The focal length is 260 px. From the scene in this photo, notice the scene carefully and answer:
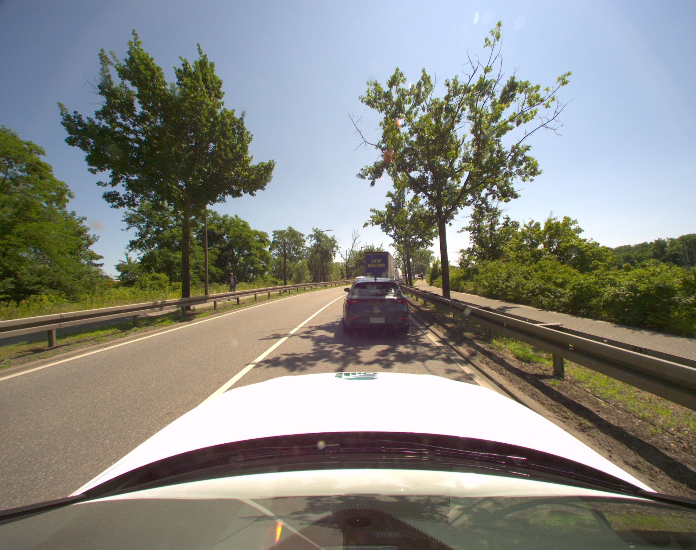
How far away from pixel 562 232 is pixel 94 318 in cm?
1834

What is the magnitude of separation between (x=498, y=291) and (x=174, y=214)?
1577 cm

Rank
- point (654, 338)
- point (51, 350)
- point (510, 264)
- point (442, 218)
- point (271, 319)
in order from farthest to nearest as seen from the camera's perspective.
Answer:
point (510, 264) → point (442, 218) → point (271, 319) → point (51, 350) → point (654, 338)

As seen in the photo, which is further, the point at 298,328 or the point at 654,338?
the point at 298,328

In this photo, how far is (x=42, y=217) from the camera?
16838 mm

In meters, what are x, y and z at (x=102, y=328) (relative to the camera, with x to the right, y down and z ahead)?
(-7.36, 1.60, 7.64)

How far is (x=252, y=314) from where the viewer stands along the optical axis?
34.9 feet

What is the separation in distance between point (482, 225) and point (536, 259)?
6.23 m

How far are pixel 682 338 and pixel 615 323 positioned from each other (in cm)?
144

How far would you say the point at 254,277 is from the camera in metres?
38.0

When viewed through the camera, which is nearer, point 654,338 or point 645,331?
point 654,338

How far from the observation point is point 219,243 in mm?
36570

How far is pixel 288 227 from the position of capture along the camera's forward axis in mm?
59339

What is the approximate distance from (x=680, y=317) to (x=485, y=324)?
4090 mm

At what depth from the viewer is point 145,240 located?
2769 centimetres

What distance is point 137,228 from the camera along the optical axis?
86.0 ft

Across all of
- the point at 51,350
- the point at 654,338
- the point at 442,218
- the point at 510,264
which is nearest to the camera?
the point at 654,338

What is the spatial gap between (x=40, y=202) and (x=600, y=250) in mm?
31335

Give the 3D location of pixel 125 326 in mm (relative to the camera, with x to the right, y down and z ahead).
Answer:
(-6727, 1551, 7704)

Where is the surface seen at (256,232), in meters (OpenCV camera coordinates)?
(-14.99, -6.25, 40.64)

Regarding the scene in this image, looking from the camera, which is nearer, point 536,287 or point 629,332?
point 629,332

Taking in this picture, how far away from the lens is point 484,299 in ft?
40.8

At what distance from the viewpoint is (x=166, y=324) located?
8.05 m
